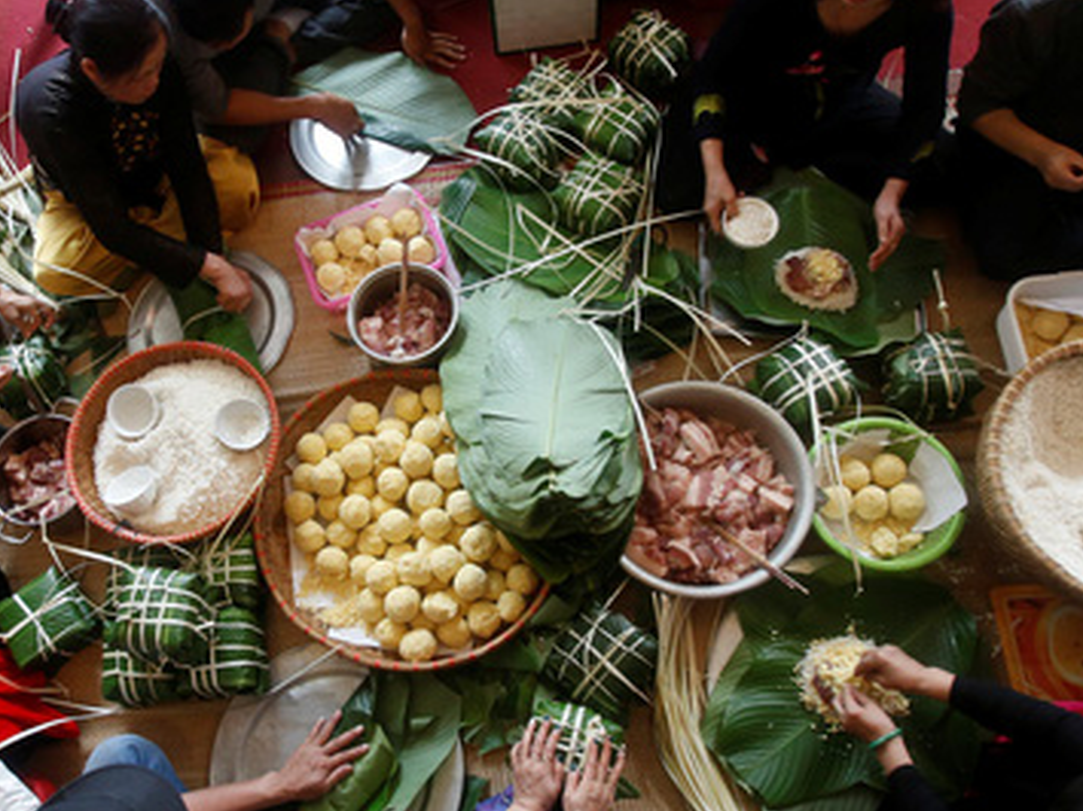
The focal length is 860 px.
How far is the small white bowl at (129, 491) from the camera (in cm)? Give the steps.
Edges: (98, 488), (158, 488)
Physical span ≈ 15.6 cm
Apparent span = 158 − 98 = 60 px
Distance from the camera = focal length × physical span ÷ apparent span = 860 × 15.6 ÷ 60 = 223.6 cm
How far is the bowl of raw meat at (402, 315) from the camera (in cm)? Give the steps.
Edges: (346, 315), (458, 315)
Physical span ≈ 30.7 cm
Apparent span = 458 − 346 = 112 px
Distance from the camera = focal length × physical span ÷ apparent span = 860 × 30.7 ÷ 112 = 235.7 cm
